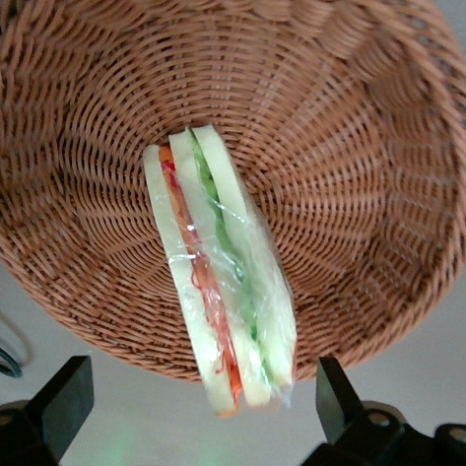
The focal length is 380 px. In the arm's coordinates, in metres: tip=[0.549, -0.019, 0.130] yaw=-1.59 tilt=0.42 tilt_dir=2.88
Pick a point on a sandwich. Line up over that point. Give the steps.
Sandwich: pixel (220, 276)
Spot straight below the gripper: (219, 302)
Gap right in the image ≈ 0.000 m
Gap up in the image ≈ 0.010 m
Image right, in the arm's axes = (cos(yaw), sin(yaw)) = (cos(-1.59), sin(-1.59)) = (-0.019, -1.000)
Image up, in the arm's axes = (-sin(yaw), cos(yaw)) = (1.000, -0.019)
Move = gap right × image right + gap up × image up = 0.000 × (-0.019, -1.000) + 0.010 × (1.000, -0.019) = (0.010, 0.000) m
Target = tip + move = (0.549, -0.019) + (0.010, 0.000) = (0.559, -0.019) m
Length of the move = √(0.010² + 0.000²) = 0.010 m
Lined up to begin with (within 0.02 m)? 0.010 < 0.02, so yes
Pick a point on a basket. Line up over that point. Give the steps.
Basket: pixel (367, 146)
Spot straight below the gripper: (219, 302)
Gap right in the image ≈ 0.080 m
Gap up in the image ≈ 0.057 m
Image right, in the arm's axes = (cos(yaw), sin(yaw)) = (cos(-1.59), sin(-1.59)) = (-0.019, -1.000)
Image up, in the arm's axes = (-sin(yaw), cos(yaw)) = (1.000, -0.019)
Move = gap right × image right + gap up × image up = 0.080 × (-0.019, -1.000) + 0.057 × (1.000, -0.019) = (0.055, -0.081) m
Target = tip + move = (0.549, -0.019) + (0.055, -0.081) = (0.604, -0.100) m
Length of the move = √(0.055² + (-0.081)²) = 0.098 m
Lined up to begin with (within 0.02 m)? 0.098 ≥ 0.02, so no
